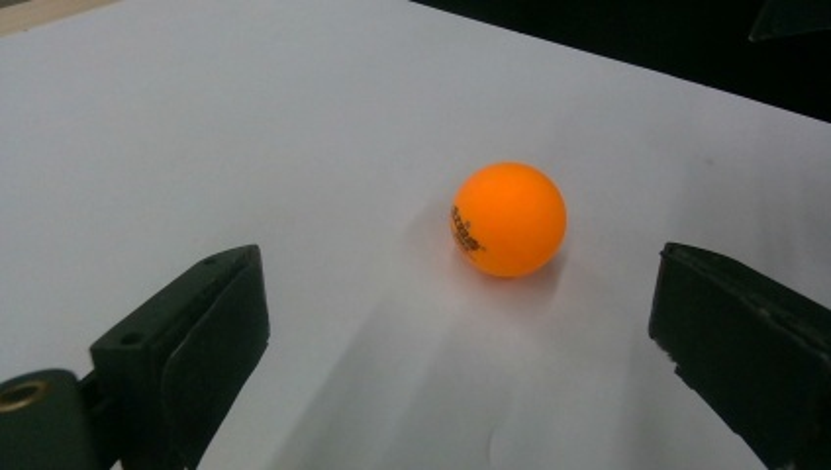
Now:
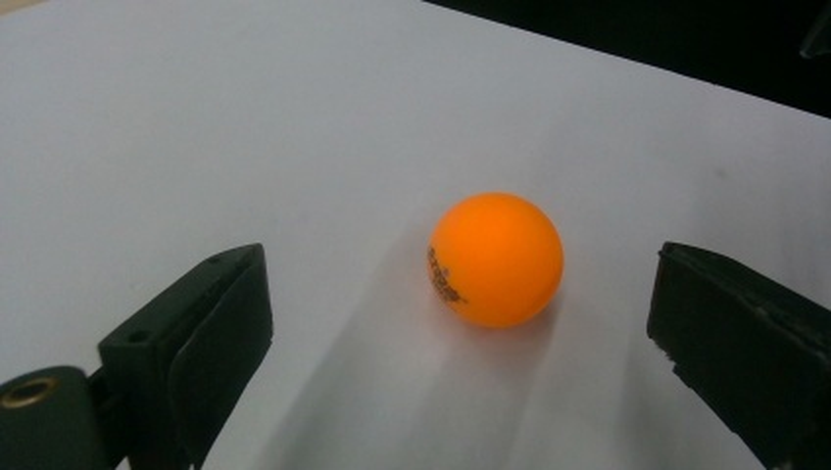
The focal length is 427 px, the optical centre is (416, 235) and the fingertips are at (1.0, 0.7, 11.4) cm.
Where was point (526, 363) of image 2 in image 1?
[534, 310]
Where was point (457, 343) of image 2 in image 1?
[473, 293]
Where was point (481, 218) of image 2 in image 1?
[497, 181]
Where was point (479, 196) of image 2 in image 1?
[496, 165]
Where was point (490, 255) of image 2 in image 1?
[505, 210]
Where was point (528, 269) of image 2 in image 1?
[537, 222]
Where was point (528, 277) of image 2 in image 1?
[537, 228]
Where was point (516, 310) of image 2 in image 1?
[528, 257]
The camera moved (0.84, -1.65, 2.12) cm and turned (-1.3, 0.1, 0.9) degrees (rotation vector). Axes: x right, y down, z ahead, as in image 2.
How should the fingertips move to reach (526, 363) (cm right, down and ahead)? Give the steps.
Match in image 1: (534, 310)
Lens distortion: small
With the camera's turn undone = (534, 310) rotated by (1.3, -0.1, -0.9) degrees = (534, 298)
Disparity in y = 298 − 363 = -65 px
Pixels from centre = 298 − 235 = 63 px
Depth = (focal length × move down − pixels from centre × move ahead) ÷ disparity = (427 × (-1.65) − 63 × 2.12) ÷ (-65) = (-704.55 − 133.56) ÷ (-65) = -838.11 ÷ (-65) = 12.9 cm
Right of the camera = (x − centre x) × depth ÷ focal length = (526 − 416) × 12.9 ÷ 427 = 3.3 cm
Down from the camera = (y − centre y) × depth ÷ focal length = (363 − 235) × 12.9 ÷ 427 = 3.9 cm
Offset = (right, down, depth) − fingertips = (3.3, 3.9, 12.9) − (1.0, 0.7, 11.4) = (2.3, 3.2, 1.5) cm
Between the fingers? no
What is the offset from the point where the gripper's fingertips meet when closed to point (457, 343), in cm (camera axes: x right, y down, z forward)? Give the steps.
Match in image 1: (473, 293)
Lens distortion: small
With the camera's turn undone = (473, 293) rotated by (1.3, -0.1, -0.9) degrees = (473, 282)
Disparity in y = 282 − 343 = -61 px
Pixels from centre = 282 − 235 = 47 px
Depth = (focal length × move down − pixels from centre × move ahead) ÷ disparity = (427 × (-1.65) − 47 × 2.12) ÷ (-61) = (-704.55 − 99.64) ÷ (-61) = -804.19 ÷ (-61) = 13.2 cm
Right of the camera = (x − centre x) × depth ÷ focal length = (457 − 416) × 13.2 ÷ 427 = 1.3 cm
Down from the camera = (y − centre y) × depth ÷ focal length = (343 − 235) × 13.2 ÷ 427 = 3.3 cm
Offset = (right, down, depth) − fingertips = (1.3, 3.3, 13.2) − (1.0, 0.7, 11.4) = (0.3, 2.6, 1.8) cm
Between the fingers? no
